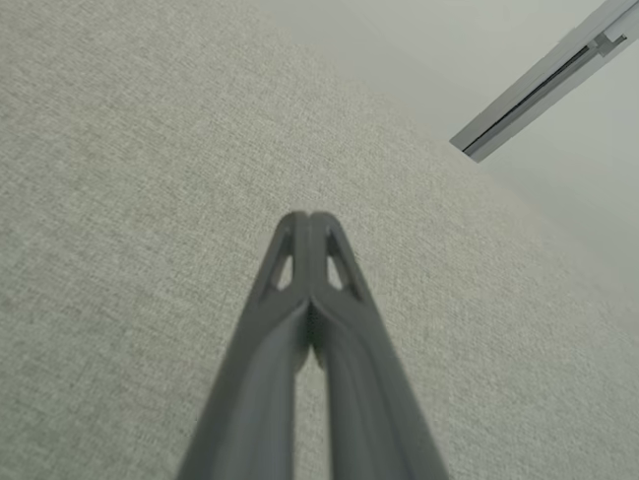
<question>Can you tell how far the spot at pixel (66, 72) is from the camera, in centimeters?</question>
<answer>approximately 19.9 centimeters</answer>
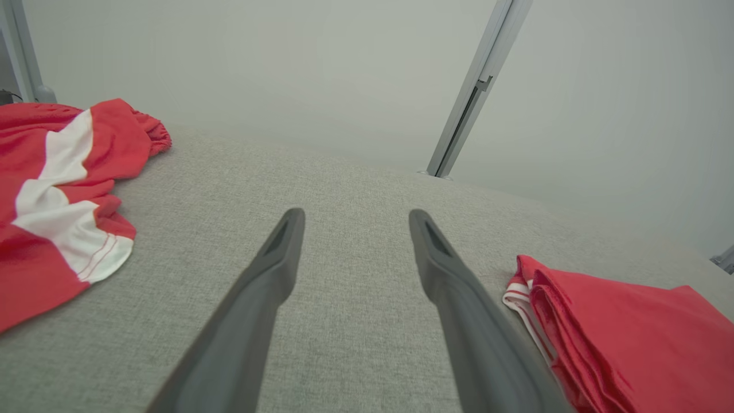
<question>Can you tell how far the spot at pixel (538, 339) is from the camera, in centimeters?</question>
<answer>approximately 20.3 centimeters</answer>
